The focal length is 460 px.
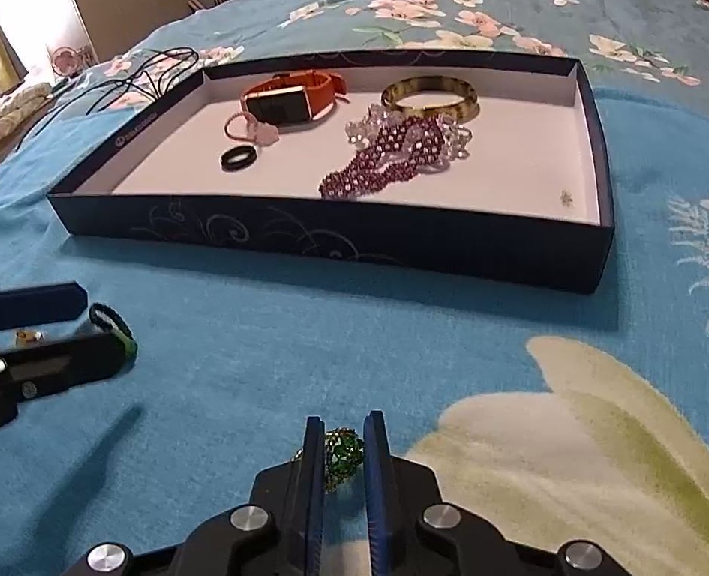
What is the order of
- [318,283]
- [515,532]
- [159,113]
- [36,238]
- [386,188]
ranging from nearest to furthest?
[515,532] < [318,283] < [386,188] < [36,238] < [159,113]

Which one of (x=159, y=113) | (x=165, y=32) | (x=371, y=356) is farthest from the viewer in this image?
(x=165, y=32)

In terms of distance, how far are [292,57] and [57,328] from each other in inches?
9.97

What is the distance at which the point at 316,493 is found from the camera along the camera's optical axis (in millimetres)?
88

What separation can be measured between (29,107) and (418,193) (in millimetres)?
2336

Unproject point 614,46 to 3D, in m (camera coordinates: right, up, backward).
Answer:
(0.454, 0.429, -0.630)

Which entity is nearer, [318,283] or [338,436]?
[338,436]

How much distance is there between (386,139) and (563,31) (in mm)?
677

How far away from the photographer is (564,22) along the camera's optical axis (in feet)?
2.347

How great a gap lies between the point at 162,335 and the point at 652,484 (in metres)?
0.185

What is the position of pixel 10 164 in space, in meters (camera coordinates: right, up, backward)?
(-0.386, 0.148, -0.402)

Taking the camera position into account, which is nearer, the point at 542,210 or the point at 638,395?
the point at 638,395

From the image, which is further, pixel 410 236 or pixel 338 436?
pixel 410 236

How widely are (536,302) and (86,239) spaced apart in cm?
24.8

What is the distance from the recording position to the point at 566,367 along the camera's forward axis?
13.8 centimetres

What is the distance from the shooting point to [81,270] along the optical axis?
0.735 feet

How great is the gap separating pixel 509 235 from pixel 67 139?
1.496 feet

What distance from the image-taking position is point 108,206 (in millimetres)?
218

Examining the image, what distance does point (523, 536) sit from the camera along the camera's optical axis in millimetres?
104

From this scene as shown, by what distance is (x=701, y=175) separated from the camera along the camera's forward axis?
19.5 cm

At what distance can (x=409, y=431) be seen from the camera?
0.436 feet

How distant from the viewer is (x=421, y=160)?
8.84 inches

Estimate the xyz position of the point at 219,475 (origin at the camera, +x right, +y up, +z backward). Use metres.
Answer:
(-0.042, -0.058, -0.132)
